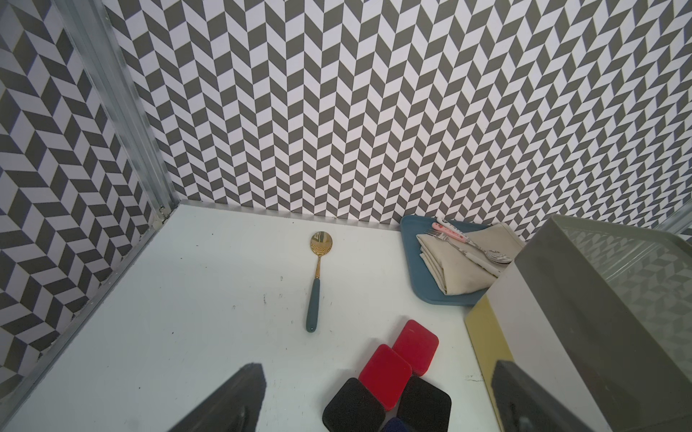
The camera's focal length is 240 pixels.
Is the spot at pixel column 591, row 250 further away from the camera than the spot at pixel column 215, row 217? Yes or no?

No

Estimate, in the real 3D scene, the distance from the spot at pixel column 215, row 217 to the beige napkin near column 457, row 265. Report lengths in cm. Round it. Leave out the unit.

48

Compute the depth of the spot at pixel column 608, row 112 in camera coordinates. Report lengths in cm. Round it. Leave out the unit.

44

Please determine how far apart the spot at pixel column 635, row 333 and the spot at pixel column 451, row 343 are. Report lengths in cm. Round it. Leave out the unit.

23

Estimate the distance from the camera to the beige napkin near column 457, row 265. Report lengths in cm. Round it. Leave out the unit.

46

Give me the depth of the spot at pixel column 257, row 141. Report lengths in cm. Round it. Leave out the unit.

43

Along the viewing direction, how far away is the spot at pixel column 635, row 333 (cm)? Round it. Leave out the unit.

19

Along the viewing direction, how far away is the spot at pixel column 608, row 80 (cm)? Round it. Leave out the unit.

40

